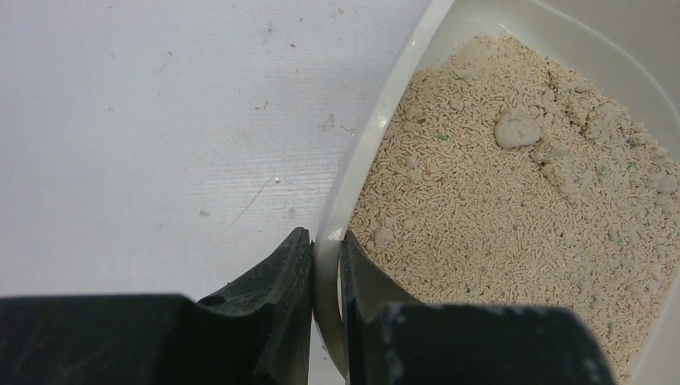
the point at <556, 237> camera distance (centimetres) = 25
the point at <446, 237> depth (from camera) (centimetres) = 23
the point at <56, 93> depth (from camera) (centimetres) = 32
straight-line distance the point at <483, 108> to the point at <552, 197> (centimetres) = 8
farther object (the point at <331, 326> | the point at <579, 39>) = point at <579, 39>
distance from camera to the point at <552, 197> (centimetres) = 24
the point at <483, 108> observed depth (centimetres) = 23
estimated 3D distance, the point at <446, 237> to the point at <556, 237> (centimetres) = 9
